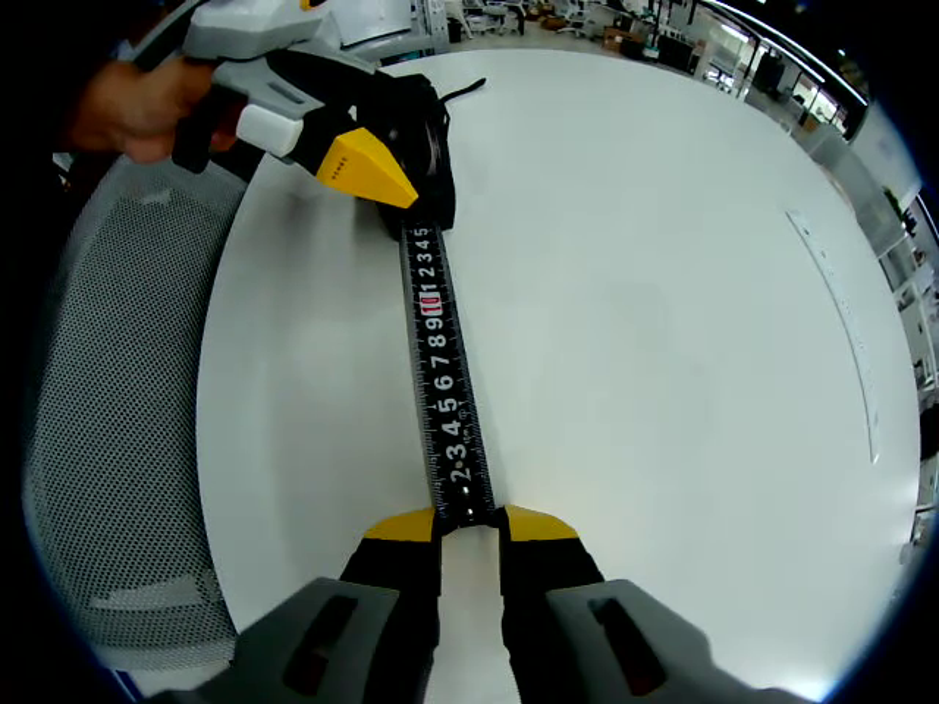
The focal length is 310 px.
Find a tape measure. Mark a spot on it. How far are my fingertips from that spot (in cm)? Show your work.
Where the fingertips would meet: at (483, 504), depth ≈ 12.5 cm
Tape measure: at (455, 453), depth ≈ 12.0 cm
Ahead = object depth − fingertip depth = 12.0 − 12.5 = -0.5 cm
Right of the fingertips ≈ -1.1 cm
Down from the fingertips ≈ -2.6 cm
Straight-line distance = √(ahead² + right² + down²) = √((-0.5)² + (-1.1)² + (-2.6)²) = 2.9 cm
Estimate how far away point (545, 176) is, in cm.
18.8
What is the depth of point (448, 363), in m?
0.133
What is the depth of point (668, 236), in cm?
16.8
